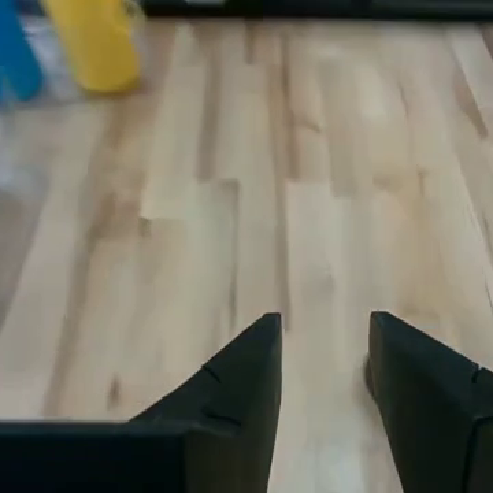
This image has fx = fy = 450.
tool tip to the yellow bottle, distance please -> approximately 43.5 centimetres
